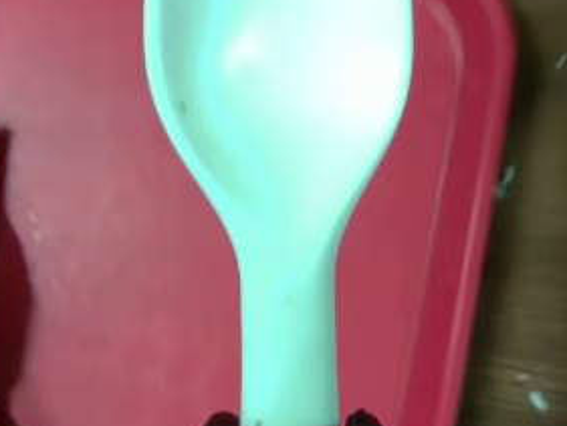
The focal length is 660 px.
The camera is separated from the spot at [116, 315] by nine inches.
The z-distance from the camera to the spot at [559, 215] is eight inches.
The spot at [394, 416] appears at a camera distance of eight inches.
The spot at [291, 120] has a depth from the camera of four inches.
